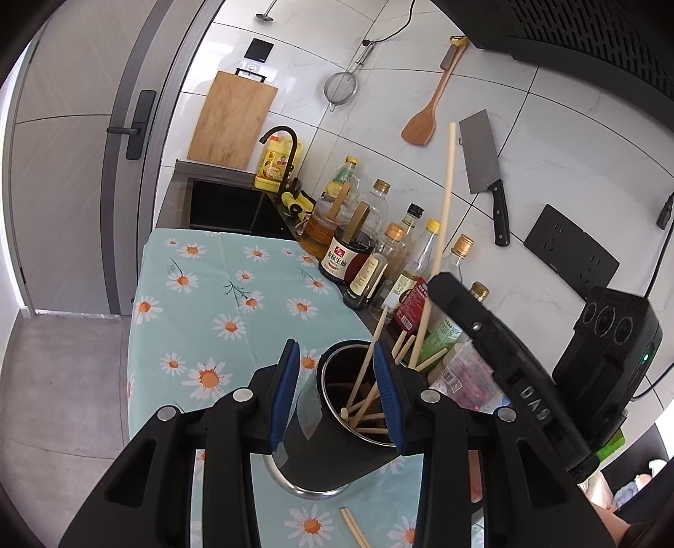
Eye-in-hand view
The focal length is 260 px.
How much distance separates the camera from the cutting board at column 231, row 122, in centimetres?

I'd say 77.6 cm.

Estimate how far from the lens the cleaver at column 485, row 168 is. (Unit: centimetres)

It's roughly 41.3 cm from the lens.

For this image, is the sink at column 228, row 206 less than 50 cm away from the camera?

No.

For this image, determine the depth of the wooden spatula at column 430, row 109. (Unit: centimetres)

About 51.4 cm from the camera.

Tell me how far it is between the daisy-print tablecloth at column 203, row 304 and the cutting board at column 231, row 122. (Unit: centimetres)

~76.4 cm

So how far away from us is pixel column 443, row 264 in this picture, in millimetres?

About 461 mm.

